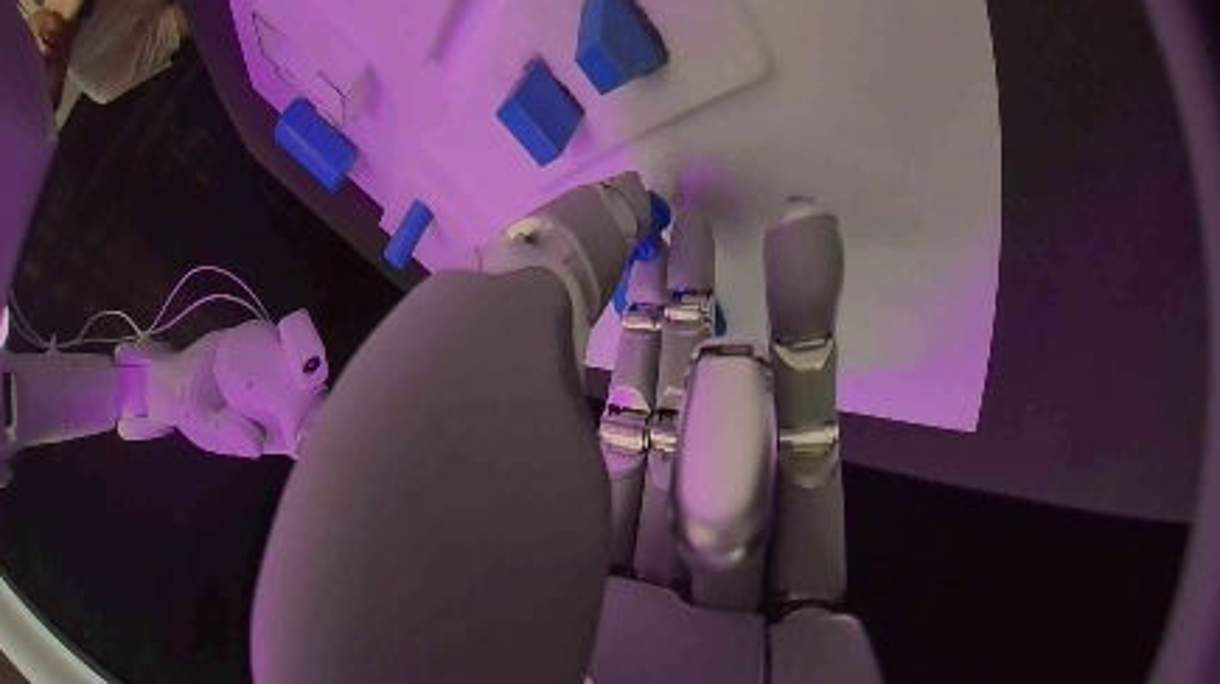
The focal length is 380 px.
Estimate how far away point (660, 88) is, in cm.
9.1
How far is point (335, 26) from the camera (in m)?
0.140
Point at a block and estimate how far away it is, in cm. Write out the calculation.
Position in the image: (539, 113)
Opposite edges: (517, 85), (567, 145)
Size in the image = sqrt((567 - 517)**2 + (145 - 85)**2) = 78 px
Real size ~ 2.1 cm
Distance = focal length * real size / size in the image = 380 * 2.1 / 78 = 10.2 cm
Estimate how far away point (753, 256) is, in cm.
13.1
